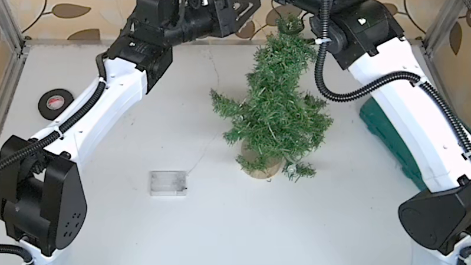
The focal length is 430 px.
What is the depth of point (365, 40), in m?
0.521
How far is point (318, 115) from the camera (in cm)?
81.0
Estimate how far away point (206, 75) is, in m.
0.933
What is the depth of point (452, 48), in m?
1.195
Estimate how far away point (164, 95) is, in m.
0.911
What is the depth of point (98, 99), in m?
0.560
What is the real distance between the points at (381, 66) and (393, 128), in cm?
7.9
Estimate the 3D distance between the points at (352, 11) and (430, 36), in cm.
84.0
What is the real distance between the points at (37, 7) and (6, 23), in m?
0.100
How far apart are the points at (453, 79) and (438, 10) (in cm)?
19.4
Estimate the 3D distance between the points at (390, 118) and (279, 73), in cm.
21.9
